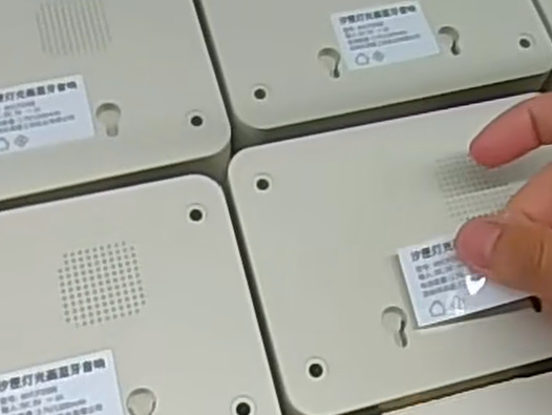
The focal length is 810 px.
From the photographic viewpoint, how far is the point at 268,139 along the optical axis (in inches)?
12.19

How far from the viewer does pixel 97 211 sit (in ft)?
0.949

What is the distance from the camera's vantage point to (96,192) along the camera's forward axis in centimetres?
29.3

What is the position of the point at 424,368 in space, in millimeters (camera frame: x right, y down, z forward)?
(51, 55, 277)

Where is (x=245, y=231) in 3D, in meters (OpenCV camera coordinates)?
(-0.011, 0.009, 0.291)

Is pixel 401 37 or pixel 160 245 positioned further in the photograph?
pixel 401 37

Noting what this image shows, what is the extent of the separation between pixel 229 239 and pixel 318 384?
60mm

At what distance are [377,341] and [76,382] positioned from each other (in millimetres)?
102

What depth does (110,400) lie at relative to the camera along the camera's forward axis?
26.4 centimetres

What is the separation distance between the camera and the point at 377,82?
0.322 m

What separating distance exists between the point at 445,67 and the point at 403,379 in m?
0.130

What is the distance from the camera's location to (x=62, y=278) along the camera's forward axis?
0.278m

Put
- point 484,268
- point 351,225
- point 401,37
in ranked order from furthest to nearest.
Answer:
1. point 401,37
2. point 351,225
3. point 484,268

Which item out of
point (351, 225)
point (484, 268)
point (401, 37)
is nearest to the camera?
point (484, 268)

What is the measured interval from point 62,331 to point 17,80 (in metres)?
0.100

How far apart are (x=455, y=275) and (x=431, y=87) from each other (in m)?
0.086

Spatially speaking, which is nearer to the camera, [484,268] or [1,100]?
[484,268]

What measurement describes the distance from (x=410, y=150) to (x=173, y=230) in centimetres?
9.8

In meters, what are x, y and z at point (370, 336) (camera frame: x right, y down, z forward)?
(0.033, 0.045, 0.280)

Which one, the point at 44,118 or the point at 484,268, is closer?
the point at 484,268

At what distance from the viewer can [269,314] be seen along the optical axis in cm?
28.0

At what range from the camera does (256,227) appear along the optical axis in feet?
0.959

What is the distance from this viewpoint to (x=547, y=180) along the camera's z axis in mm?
281
